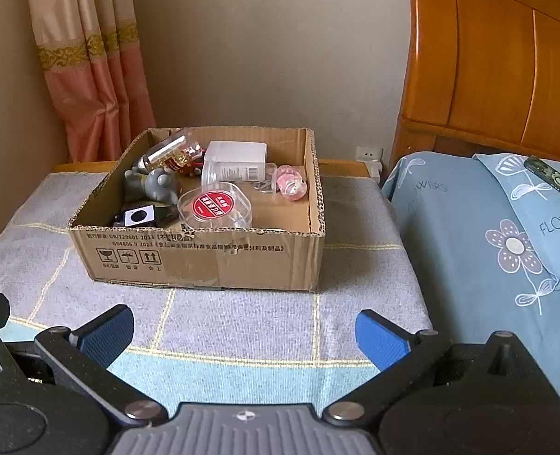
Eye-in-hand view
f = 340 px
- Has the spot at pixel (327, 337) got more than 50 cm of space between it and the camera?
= No
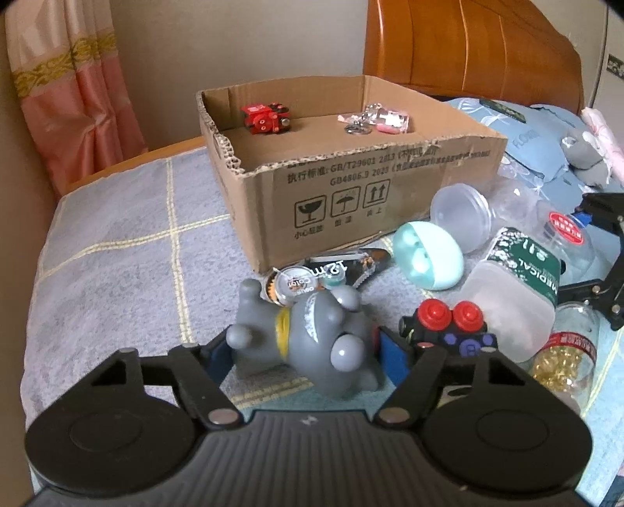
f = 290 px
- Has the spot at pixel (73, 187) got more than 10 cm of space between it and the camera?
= Yes
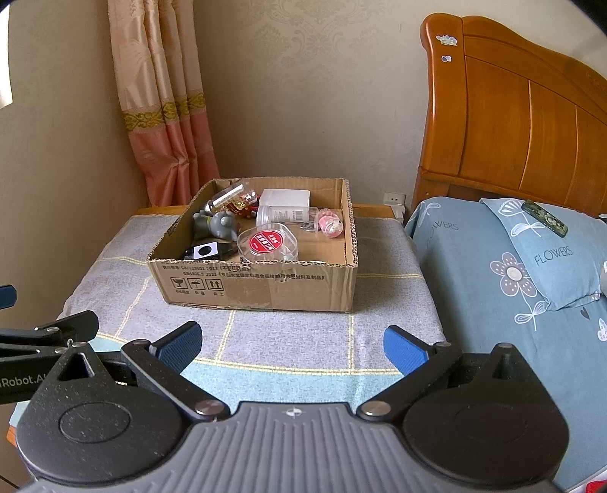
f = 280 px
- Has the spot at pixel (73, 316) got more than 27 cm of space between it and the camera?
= No
